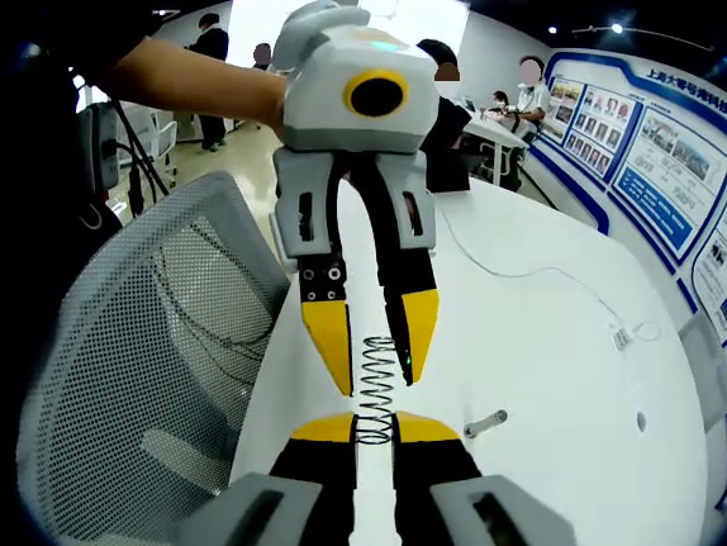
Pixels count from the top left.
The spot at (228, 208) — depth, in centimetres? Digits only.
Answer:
24.0
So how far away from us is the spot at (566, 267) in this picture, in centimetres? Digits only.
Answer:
46.6
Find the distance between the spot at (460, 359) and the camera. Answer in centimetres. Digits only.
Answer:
28.1
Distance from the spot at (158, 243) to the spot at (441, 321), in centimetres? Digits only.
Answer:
31.9
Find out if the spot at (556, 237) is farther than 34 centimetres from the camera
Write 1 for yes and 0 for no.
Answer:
1
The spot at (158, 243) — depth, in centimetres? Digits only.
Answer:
18.2
